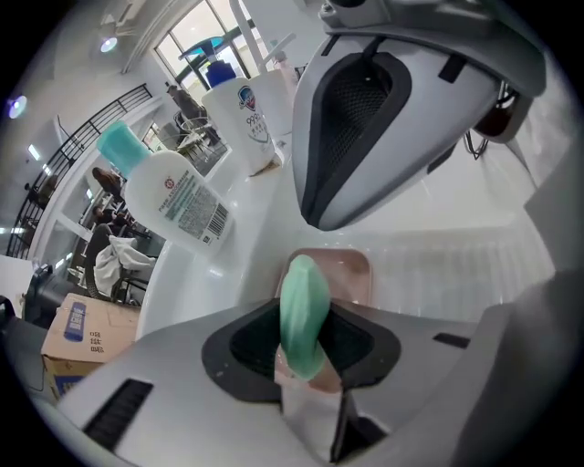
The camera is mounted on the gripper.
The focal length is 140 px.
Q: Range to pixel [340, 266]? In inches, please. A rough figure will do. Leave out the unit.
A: 5
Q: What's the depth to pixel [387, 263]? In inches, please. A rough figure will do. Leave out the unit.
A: 5
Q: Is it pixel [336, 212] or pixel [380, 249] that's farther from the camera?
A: pixel [380, 249]
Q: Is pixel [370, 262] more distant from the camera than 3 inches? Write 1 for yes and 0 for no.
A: 1
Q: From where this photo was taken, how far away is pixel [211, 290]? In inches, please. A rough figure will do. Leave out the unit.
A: 4
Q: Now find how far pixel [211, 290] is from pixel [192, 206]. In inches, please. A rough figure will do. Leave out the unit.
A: 3
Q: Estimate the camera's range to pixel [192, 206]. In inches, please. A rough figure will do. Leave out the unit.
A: 3
